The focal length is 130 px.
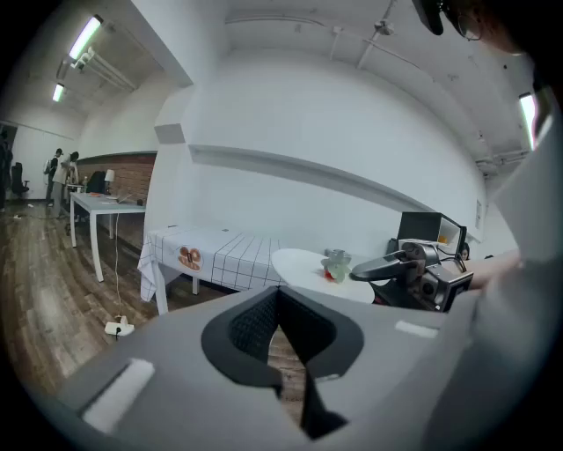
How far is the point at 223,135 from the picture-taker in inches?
40.15

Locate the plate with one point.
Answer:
(304,264)

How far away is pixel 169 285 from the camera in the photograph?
107.0 cm

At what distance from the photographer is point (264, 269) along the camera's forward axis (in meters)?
0.572

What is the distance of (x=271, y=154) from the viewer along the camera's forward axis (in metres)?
1.071

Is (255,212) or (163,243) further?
(255,212)

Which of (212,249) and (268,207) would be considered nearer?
(212,249)

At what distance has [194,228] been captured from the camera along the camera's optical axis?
848 millimetres

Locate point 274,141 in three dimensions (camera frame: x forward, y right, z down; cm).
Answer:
(102.4, -6.1, -70.2)

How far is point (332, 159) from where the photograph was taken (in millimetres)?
1033

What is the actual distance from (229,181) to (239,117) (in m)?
0.621

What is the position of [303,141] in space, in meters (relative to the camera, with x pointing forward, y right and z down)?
(1.021, 0.187, -0.705)

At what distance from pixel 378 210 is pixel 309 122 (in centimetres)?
111.2

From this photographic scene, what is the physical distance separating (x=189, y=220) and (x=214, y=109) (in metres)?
1.167

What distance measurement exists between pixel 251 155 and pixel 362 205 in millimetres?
1209

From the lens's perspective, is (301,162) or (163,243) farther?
(301,162)

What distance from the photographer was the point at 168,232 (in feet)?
1.968

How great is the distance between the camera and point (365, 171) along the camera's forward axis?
3.403 ft
